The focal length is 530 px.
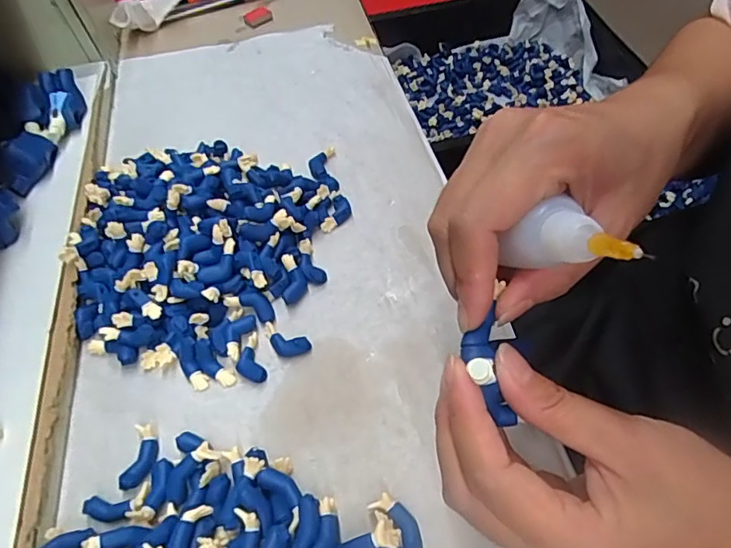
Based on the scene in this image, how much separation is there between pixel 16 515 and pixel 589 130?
0.27 m

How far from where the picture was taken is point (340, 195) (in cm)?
34.6

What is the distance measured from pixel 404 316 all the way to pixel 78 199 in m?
0.22

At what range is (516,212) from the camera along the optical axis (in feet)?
0.56

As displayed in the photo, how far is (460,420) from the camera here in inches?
6.69

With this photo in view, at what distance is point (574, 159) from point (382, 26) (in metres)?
0.67

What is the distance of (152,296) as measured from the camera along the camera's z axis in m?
0.30

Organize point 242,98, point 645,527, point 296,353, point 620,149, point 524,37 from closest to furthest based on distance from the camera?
point 645,527, point 620,149, point 296,353, point 242,98, point 524,37

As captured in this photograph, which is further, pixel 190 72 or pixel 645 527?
pixel 190 72

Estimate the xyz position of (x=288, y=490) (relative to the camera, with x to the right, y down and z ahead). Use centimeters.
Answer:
(-3.3, 9.4, 23.4)

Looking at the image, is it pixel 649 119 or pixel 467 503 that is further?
pixel 649 119

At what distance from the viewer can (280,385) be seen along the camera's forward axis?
277 millimetres

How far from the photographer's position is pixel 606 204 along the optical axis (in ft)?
0.60

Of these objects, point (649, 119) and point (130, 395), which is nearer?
point (649, 119)

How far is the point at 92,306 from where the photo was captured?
30.9cm

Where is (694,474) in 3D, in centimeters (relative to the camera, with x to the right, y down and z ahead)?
(10.6, 6.5, 16.4)

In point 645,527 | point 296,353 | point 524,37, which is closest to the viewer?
point 645,527

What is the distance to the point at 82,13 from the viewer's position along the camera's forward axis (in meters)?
0.45

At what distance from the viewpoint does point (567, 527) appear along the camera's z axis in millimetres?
156

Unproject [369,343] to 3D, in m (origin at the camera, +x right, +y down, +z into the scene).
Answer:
(0.002, 0.037, 0.286)

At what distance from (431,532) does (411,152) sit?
24.1 cm

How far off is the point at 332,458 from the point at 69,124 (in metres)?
0.30

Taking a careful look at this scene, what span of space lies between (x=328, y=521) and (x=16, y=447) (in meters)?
0.15
